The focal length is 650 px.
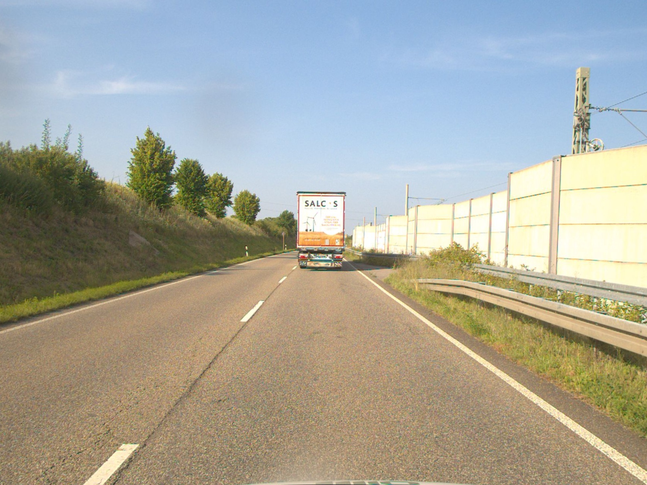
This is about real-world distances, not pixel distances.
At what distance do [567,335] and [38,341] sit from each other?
7876 mm

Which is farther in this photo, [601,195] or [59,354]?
[601,195]

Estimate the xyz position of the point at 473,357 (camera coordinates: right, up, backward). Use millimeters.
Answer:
(2042, -1491, -8854)

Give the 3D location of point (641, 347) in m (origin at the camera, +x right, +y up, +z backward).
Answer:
(3.26, -1.02, -6.65)

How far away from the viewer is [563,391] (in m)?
6.76

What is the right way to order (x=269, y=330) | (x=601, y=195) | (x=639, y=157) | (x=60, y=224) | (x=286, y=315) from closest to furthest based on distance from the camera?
(x=269, y=330) → (x=286, y=315) → (x=639, y=157) → (x=601, y=195) → (x=60, y=224)

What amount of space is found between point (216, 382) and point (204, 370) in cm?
70

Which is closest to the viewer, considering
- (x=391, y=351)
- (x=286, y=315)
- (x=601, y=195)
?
(x=391, y=351)

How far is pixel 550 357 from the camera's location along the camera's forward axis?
26.7ft

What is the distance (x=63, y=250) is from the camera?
79.1 feet

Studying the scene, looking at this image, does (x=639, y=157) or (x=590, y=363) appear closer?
(x=590, y=363)

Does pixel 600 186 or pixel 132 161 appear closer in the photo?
pixel 600 186

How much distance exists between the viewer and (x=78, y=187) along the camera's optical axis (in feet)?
100

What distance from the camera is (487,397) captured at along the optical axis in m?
6.48

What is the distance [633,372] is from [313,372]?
145 inches

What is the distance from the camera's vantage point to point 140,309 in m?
14.4

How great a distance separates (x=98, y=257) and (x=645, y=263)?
19.8m

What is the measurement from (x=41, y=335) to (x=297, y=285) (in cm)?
1315

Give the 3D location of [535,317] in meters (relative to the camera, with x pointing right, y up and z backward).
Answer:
(3.65, -1.24, -11.20)

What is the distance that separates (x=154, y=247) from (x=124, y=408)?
102 ft

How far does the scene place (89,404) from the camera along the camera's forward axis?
19.9 feet

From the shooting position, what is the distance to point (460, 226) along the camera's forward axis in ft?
141

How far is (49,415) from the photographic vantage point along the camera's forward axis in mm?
5695
